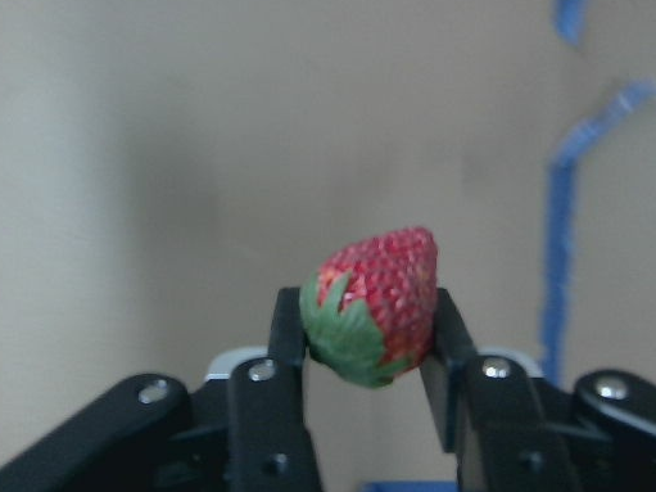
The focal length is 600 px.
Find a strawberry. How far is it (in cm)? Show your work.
Position in the image: (369, 301)
Edges: (369, 238), (369, 386)
Span in pixels = 386 - 238 = 148 px
Real span ≈ 3.5 cm
Depth = focal length × real span / span in pixels = 600 × 3.5 / 148 = 14.2 cm
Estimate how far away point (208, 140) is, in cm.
19.5
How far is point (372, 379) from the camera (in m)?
0.132
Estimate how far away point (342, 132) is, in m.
0.193
